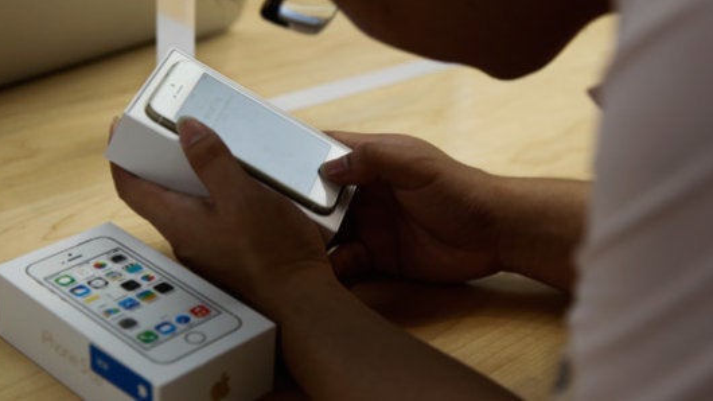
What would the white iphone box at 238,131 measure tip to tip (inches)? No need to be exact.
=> 5 inches
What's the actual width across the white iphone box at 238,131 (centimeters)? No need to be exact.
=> 6 centimeters
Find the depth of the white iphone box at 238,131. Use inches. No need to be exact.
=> 39 inches
